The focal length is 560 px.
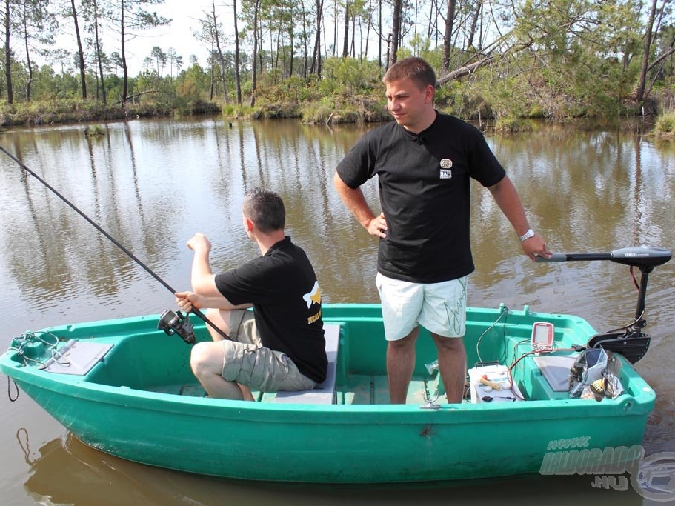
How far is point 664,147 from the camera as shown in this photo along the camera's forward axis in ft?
41.2

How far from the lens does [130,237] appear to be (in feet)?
23.3

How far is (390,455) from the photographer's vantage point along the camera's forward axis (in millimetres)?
2626

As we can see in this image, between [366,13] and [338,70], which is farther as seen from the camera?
[366,13]

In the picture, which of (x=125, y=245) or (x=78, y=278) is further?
(x=125, y=245)

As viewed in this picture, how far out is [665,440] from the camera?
3.05 meters

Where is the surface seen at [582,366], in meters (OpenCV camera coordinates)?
(1.18, 0.55, 2.72)

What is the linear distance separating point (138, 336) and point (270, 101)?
88.4 feet

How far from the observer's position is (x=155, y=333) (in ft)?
11.3

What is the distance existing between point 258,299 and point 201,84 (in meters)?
53.3

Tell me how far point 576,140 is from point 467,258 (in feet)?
45.0

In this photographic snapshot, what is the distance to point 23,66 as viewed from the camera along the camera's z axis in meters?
40.0

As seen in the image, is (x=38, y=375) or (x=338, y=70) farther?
(x=338, y=70)

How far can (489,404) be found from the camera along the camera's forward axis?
2480 millimetres

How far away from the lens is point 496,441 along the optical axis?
2577 millimetres

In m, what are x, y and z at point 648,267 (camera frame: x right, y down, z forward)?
(1.46, 0.07, 2.65)

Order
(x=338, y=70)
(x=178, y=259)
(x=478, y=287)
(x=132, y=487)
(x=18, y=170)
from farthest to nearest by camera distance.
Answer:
(x=338, y=70) → (x=18, y=170) → (x=178, y=259) → (x=478, y=287) → (x=132, y=487)

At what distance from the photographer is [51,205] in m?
8.71

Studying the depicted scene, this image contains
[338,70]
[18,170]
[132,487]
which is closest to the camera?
[132,487]

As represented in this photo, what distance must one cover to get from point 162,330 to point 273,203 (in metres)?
1.06

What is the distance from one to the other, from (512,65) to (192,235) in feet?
34.1

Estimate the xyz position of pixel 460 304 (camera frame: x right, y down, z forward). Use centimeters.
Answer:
(58, 24, 267)

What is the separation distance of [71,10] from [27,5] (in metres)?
2.71
